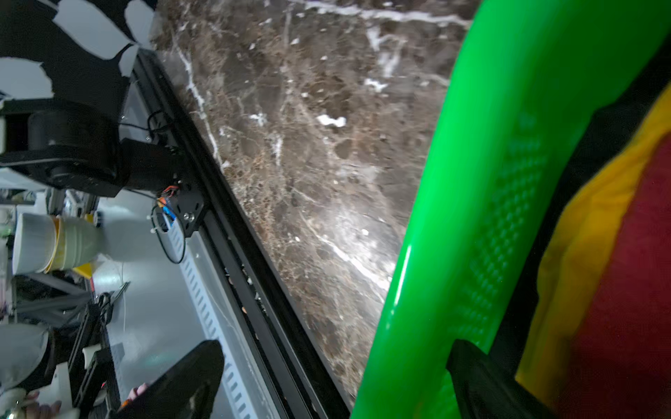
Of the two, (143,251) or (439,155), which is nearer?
(439,155)

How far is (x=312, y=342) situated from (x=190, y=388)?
15.8cm

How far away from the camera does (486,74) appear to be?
0.203 ft

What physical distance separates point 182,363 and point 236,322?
8.81 inches

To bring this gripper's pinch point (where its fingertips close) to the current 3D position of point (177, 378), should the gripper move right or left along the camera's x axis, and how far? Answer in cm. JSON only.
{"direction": "left", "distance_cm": 4.7}

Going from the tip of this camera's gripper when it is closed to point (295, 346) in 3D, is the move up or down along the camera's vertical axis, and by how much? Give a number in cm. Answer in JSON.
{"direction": "down", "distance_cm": 7.0}

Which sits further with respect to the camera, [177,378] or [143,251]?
[143,251]

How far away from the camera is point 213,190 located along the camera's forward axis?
1.021 ft

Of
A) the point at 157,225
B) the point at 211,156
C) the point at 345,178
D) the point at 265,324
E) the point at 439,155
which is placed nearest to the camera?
the point at 439,155

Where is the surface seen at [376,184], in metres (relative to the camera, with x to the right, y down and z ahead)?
(0.035, -0.022, 0.184)

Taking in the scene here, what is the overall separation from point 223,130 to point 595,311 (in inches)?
14.28

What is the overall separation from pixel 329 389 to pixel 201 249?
0.236 m

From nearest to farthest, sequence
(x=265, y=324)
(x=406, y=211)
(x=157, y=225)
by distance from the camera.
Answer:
1. (x=406, y=211)
2. (x=265, y=324)
3. (x=157, y=225)

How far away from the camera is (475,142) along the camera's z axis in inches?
2.52

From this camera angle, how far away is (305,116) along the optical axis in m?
0.229

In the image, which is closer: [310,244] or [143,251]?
[310,244]

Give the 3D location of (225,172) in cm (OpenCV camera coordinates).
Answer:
(-13.7, -5.0, 30.2)

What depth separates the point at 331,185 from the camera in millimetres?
209

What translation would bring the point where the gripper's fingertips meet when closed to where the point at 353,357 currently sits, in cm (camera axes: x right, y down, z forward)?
(1.7, 5.9, 9.7)

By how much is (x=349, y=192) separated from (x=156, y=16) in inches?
21.70

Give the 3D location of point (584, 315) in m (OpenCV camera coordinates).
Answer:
(0.118, 0.044, 0.109)

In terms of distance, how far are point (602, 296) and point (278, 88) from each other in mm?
282

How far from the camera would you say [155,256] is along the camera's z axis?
0.408 m

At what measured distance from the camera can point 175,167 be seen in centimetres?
33.5

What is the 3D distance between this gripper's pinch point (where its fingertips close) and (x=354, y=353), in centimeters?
11.3

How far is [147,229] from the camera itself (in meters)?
0.431

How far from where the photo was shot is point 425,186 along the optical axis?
0.070 metres
